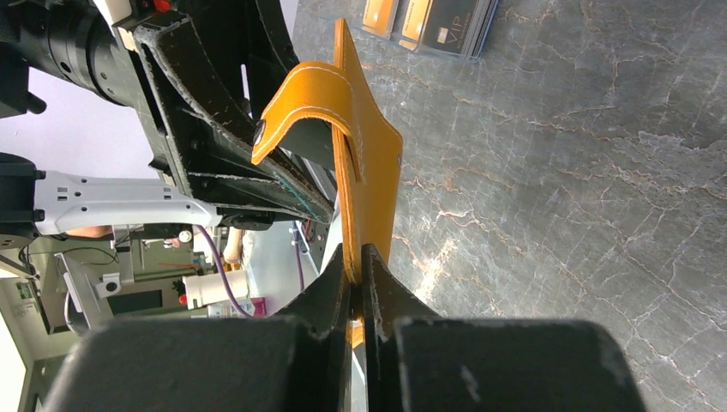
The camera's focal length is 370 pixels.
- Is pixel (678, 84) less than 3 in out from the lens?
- Nope.
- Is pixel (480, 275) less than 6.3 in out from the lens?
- Nope.
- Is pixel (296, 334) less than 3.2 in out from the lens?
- Yep.
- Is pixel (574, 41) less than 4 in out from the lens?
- Nope.
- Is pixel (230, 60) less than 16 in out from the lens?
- Yep.
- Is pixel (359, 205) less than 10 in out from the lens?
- Yep.
